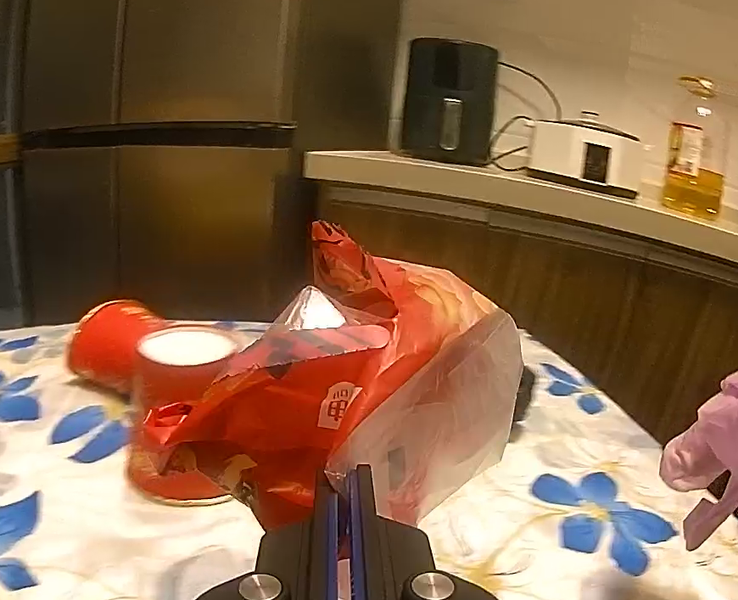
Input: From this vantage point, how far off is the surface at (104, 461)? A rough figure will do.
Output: 27 cm
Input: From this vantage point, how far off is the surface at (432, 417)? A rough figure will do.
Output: 13 cm
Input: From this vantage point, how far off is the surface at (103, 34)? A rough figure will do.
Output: 86 cm
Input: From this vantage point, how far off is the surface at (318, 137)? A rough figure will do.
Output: 99 cm
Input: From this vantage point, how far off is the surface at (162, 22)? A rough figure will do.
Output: 82 cm
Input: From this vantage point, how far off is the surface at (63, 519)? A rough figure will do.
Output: 22 cm
